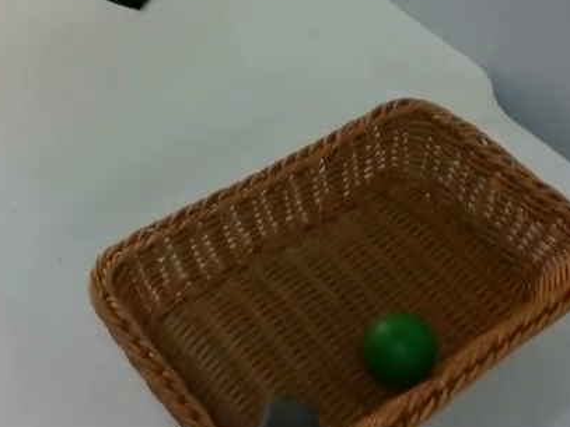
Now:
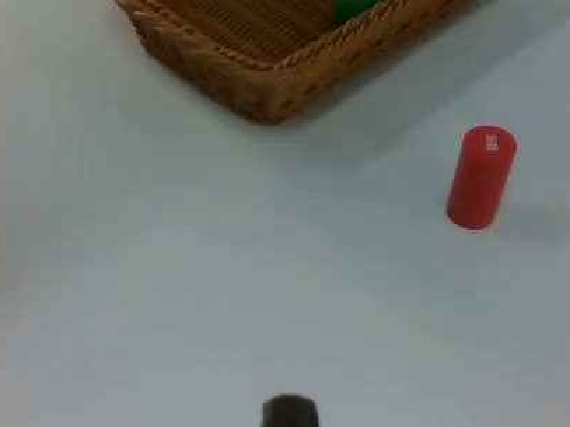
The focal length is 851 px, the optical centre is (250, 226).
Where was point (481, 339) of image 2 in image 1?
out of view
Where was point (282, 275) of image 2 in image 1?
out of view
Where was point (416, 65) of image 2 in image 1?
[453, 417]
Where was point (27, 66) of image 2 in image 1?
[6, 371]
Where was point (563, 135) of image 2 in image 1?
out of view
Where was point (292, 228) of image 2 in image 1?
out of view
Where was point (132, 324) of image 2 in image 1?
out of view
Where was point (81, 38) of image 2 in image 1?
[74, 331]
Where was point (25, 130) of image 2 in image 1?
out of view
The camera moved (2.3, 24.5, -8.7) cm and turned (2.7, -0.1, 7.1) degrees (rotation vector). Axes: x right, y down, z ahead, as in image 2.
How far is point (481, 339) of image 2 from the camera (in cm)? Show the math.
Same point in image 1: out of view, so can't triangulate
Depth by eye ≈ 46.2 cm
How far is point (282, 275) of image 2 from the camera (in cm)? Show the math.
Same point in image 1: out of view, so can't triangulate
Depth by eye ≈ 48.8 cm
